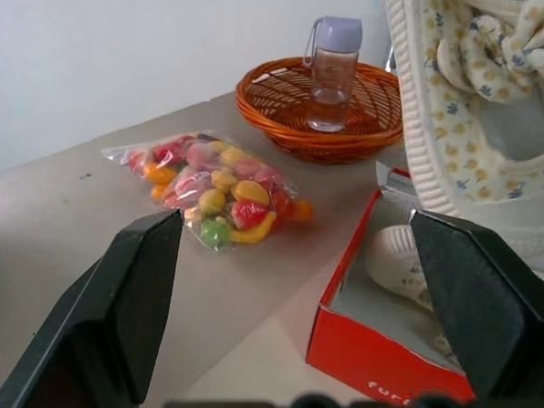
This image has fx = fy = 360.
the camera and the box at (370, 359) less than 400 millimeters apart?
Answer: Yes
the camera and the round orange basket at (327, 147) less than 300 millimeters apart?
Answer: No
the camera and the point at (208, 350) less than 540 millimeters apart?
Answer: Yes
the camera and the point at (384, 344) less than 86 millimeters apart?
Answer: No
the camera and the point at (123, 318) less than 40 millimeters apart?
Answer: No
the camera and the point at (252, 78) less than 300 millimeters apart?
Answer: No
